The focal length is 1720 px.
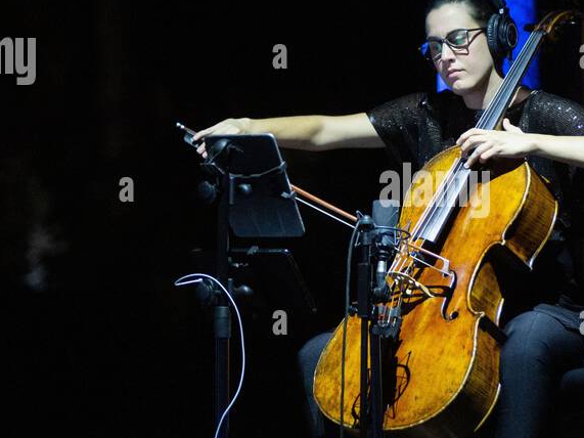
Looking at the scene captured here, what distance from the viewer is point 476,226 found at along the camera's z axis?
366cm

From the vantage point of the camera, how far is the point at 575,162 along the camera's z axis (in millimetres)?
3774

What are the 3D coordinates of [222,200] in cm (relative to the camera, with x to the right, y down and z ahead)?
(-14, -4, 362)

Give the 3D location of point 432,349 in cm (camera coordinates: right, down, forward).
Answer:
(29, 27, 359)

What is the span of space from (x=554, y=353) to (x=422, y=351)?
322mm

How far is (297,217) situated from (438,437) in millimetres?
546

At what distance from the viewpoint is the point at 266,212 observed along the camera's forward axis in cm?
360

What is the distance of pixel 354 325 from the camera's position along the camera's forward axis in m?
3.78

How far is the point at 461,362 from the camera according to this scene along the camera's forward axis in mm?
3537

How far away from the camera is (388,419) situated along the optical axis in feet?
11.8

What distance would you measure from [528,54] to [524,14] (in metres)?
1.18

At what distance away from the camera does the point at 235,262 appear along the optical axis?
369 cm

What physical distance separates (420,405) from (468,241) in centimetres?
37

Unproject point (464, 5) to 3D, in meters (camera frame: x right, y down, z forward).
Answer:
(0.41, -0.51, 4.08)

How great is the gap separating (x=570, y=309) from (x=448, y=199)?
43cm

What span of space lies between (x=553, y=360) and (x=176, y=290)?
4253 mm

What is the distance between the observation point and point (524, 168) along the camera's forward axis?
12.2 feet

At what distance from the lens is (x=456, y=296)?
3598mm
